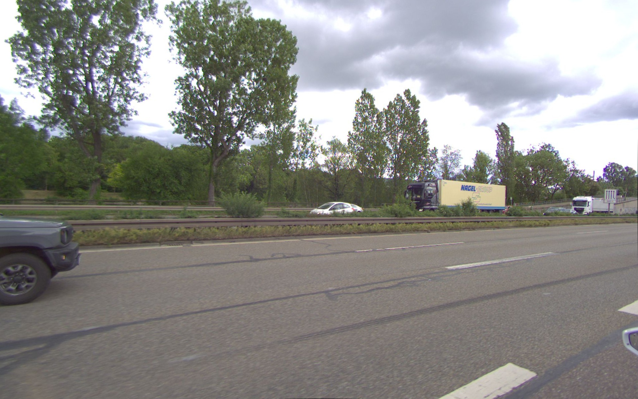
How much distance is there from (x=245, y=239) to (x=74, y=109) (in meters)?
30.0

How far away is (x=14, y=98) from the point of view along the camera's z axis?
28.0 m

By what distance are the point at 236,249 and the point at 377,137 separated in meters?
44.6

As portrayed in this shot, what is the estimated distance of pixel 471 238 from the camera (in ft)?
45.7

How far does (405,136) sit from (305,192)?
18781mm

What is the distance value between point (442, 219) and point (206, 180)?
27.4 metres

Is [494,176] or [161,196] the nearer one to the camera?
[161,196]

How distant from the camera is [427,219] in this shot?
63.1ft

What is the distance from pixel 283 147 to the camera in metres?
42.1

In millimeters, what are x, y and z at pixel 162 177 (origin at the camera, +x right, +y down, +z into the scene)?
(-16622, -2504, 34167)

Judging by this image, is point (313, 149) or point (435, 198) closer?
point (435, 198)

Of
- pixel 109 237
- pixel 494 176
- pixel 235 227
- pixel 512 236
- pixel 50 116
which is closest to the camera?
pixel 109 237

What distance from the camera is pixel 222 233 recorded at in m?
12.0

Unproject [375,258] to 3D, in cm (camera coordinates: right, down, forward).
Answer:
(141, 141, 845)

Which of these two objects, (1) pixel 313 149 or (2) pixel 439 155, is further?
(2) pixel 439 155

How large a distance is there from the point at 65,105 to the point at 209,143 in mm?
12832

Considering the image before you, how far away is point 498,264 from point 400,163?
46886 mm

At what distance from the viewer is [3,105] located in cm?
2820

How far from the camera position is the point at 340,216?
15.4 meters

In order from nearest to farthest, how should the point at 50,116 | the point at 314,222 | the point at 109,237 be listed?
the point at 109,237 < the point at 314,222 < the point at 50,116

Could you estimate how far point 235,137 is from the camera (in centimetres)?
3514

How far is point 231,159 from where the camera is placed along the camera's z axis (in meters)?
38.5

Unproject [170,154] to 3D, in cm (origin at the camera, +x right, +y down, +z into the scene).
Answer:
(-1629, -494, 3538)
